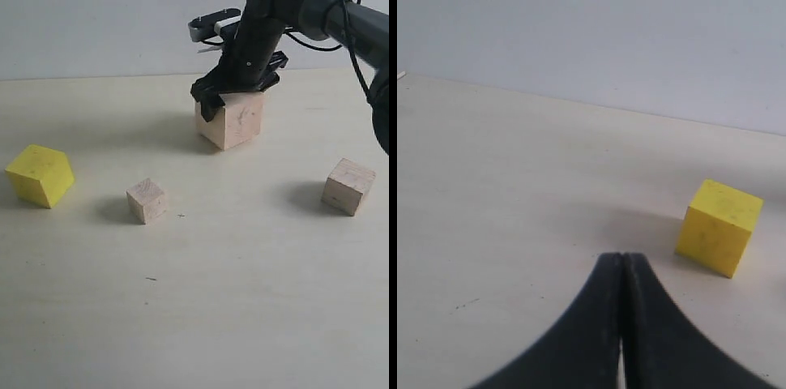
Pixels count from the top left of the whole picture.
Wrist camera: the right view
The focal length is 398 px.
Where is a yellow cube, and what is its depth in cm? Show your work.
Pixel: (721, 227)
Endpoints: (702, 264), (733, 188)
Span in pixels = sqrt((733 - 702)^2 + (264 - 188)^2) = 82 px
True span ≈ 8.1 cm
Depth = focal length * true span / span in pixels = 398 * 8.1 / 82 = 39.3 cm
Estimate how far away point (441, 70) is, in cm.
65.9
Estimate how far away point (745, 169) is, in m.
0.570
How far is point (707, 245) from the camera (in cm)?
37.9
